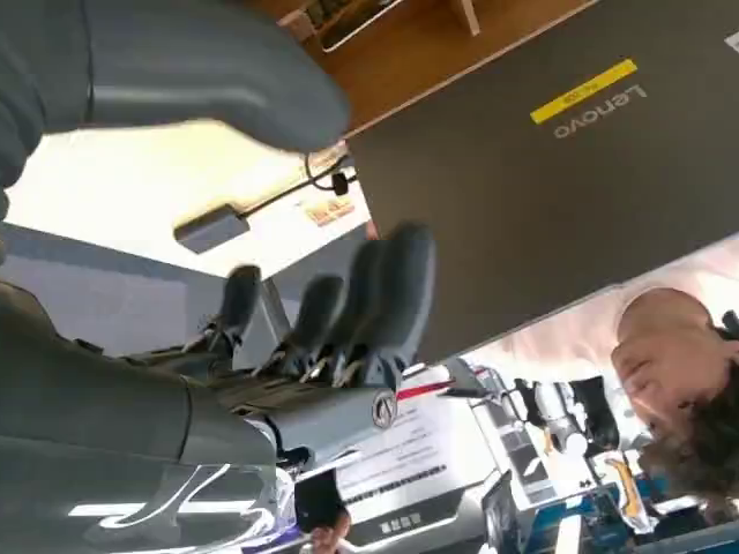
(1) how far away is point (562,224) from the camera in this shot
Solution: 335 mm
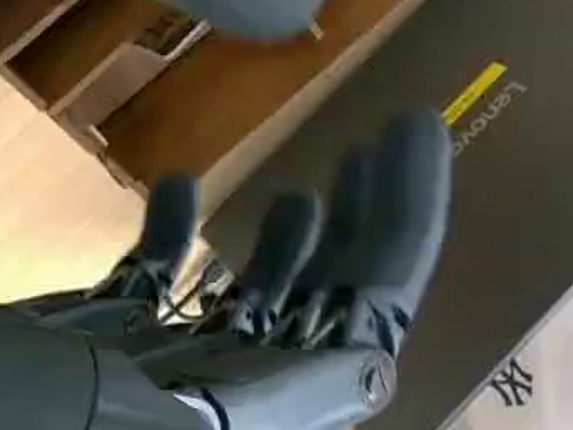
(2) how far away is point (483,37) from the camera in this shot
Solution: 475 mm
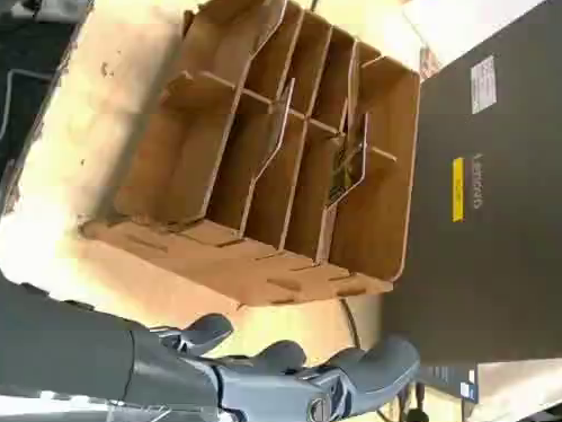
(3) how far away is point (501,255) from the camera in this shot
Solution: 433 mm
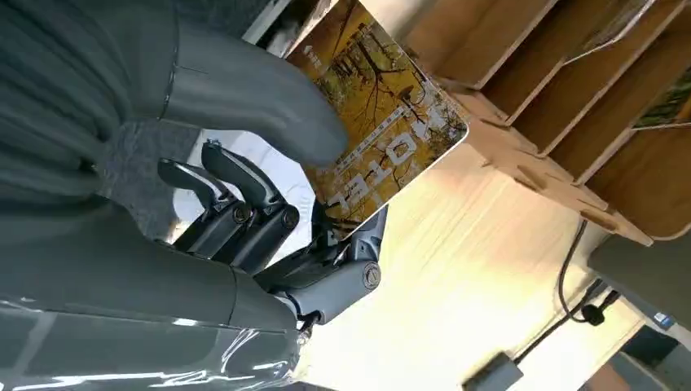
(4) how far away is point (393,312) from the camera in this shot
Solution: 341 mm
